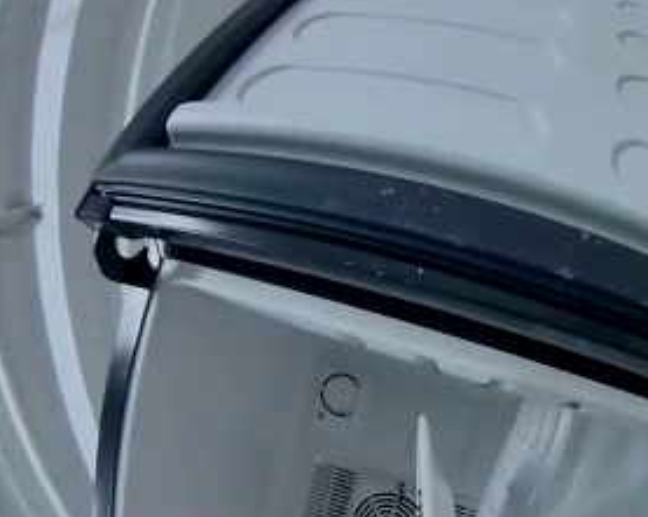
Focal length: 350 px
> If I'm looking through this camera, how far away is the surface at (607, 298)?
87 millimetres
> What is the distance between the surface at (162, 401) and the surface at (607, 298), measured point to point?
238 millimetres
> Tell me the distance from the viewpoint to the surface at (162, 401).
211 millimetres
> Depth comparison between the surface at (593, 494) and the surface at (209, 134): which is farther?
the surface at (593, 494)
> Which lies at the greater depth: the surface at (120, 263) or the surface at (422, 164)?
the surface at (120, 263)
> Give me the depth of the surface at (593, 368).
118 millimetres
